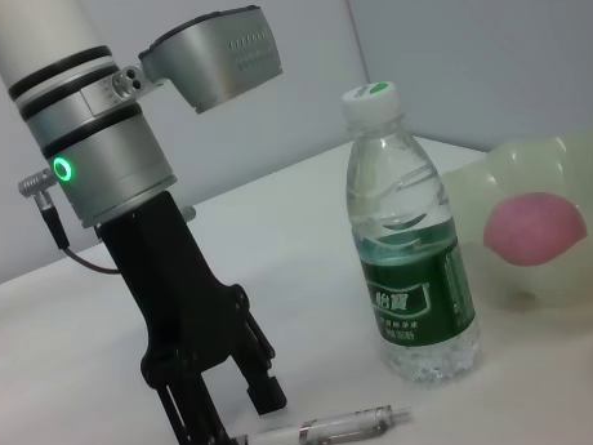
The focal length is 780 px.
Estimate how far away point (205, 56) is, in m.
0.40
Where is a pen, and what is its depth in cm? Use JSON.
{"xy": [322, 434], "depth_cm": 44.2}
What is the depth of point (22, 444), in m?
0.53
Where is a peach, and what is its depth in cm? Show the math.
Position in the image: (531, 227)
Edges: (485, 244), (579, 213)
Size in the image = √((579 - 485)² + (244 - 213)²) = 99 px
True size ≈ 6.4 cm
Depth = focal length · true size / size in the image = 780 · 6.4 / 99 = 50.4 cm
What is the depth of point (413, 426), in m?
0.44
